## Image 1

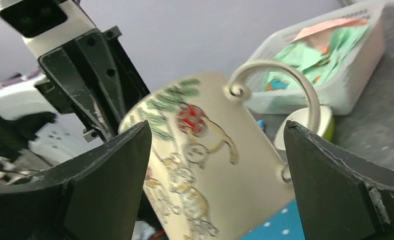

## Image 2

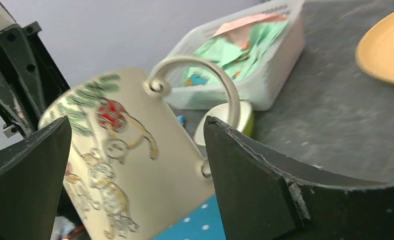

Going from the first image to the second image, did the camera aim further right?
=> yes
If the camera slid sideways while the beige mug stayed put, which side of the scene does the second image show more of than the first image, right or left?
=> right
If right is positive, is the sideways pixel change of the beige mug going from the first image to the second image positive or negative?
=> negative
